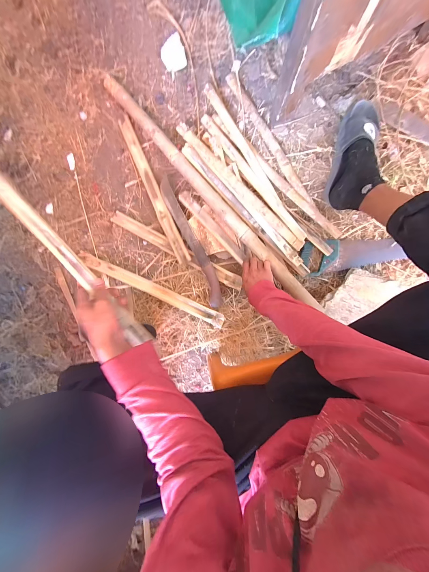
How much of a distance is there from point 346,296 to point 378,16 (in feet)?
1.842

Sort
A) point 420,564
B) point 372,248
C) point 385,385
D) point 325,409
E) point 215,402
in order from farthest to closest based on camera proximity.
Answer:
point 372,248
point 215,402
point 325,409
point 385,385
point 420,564

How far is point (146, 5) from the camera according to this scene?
25.97 inches

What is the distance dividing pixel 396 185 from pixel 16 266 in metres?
1.186

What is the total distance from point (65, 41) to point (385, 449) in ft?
3.943

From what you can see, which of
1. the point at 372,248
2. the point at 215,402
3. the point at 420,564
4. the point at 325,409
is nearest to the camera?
the point at 420,564

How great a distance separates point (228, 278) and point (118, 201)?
17.14 inches

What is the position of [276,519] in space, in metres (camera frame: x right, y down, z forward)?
(0.059, 0.220, 0.214)

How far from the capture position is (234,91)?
0.650 meters

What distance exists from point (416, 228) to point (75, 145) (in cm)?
93.9

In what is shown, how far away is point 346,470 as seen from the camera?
0.194m

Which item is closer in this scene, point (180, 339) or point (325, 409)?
point (325, 409)

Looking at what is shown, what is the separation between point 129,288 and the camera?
75.0 centimetres

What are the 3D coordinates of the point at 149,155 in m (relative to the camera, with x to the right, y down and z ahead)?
(-0.200, -0.402, 0.704)

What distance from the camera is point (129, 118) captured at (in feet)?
2.303

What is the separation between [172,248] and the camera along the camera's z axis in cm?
69.7

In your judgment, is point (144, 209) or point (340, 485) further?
point (144, 209)

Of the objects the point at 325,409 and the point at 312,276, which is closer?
the point at 325,409

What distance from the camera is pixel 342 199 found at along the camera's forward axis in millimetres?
583

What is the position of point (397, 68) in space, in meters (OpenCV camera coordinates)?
(0.489, -0.579, 0.606)

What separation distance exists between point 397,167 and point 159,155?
671mm

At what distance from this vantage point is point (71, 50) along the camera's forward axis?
70.4 cm

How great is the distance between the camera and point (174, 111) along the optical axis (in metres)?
0.689
